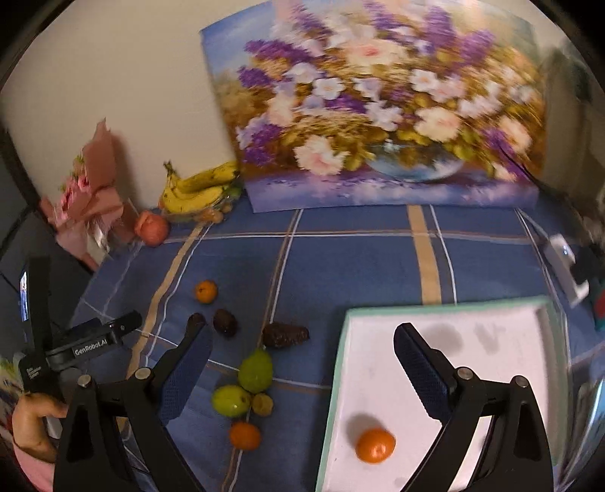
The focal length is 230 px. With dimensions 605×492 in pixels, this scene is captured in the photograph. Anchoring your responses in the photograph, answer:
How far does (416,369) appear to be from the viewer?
8.1cm

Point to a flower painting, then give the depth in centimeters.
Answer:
(378, 114), 28.0 centimeters

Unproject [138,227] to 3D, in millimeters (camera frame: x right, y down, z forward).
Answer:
(-409, -80, 474)

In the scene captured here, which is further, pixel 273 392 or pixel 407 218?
pixel 407 218

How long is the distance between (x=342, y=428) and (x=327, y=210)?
33.2cm

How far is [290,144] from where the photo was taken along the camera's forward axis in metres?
0.34

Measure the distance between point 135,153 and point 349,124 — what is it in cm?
55.6

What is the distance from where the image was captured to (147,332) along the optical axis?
12.61 inches

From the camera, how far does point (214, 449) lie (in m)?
0.19

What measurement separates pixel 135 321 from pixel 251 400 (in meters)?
0.15

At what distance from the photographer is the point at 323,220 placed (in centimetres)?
38.2

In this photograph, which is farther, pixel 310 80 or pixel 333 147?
pixel 333 147

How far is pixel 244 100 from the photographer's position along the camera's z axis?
0.31m

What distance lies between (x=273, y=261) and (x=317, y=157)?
7.15 inches

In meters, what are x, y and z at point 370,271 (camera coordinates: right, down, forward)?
(0.091, 0.016, 0.295)

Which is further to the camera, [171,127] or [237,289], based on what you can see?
[171,127]

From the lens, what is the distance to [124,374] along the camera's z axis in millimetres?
273

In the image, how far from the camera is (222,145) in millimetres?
436

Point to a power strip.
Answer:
[565,265]
